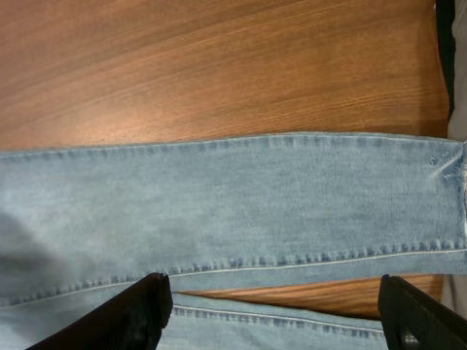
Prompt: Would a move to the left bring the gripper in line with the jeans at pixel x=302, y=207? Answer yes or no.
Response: No.

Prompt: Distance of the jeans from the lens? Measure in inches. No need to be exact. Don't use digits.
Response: Thirteen inches.

